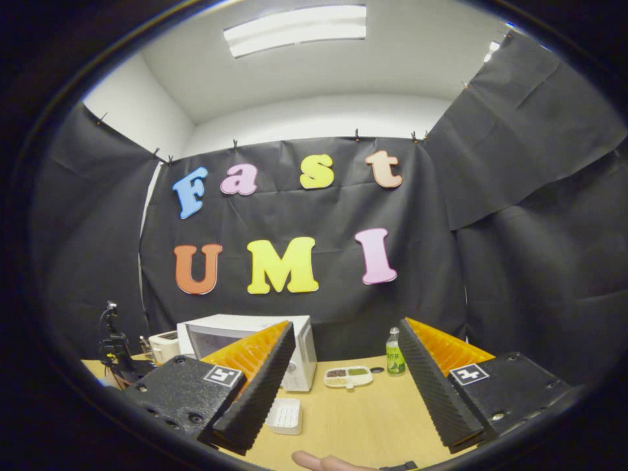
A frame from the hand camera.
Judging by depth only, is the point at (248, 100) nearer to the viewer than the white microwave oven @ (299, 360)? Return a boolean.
false
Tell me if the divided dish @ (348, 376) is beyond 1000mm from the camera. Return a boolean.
false
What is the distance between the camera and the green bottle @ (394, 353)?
approximately 526mm
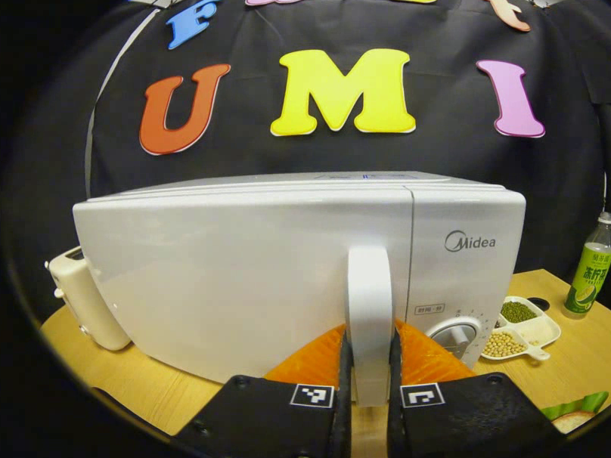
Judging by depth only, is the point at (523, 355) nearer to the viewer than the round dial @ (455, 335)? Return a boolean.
false
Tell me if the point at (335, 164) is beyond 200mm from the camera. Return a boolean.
true
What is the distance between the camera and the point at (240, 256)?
approximately 132mm
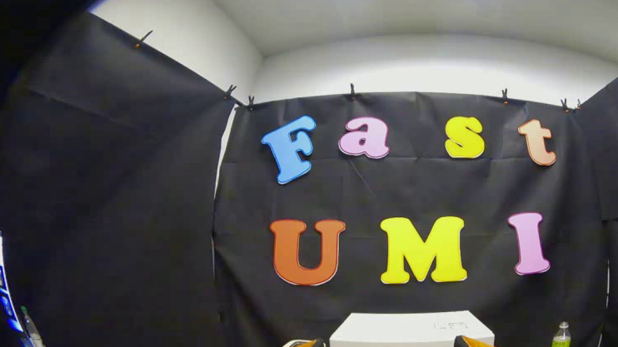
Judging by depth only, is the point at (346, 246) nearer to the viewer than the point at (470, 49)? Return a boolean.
true
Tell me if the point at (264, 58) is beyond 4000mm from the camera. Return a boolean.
false
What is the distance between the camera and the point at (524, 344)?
approximately 547mm
